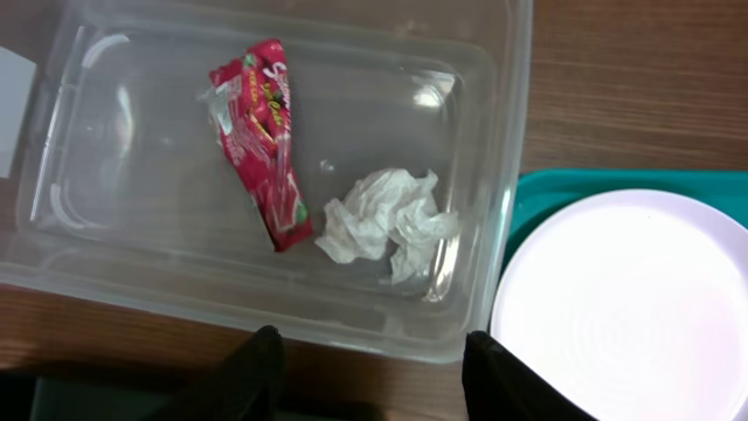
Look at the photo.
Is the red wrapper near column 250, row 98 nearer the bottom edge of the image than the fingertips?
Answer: no
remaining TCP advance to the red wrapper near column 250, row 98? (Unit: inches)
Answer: 6.9 in
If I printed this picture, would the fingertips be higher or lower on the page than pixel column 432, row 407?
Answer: higher
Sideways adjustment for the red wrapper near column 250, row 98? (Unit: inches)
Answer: 3.1 in left
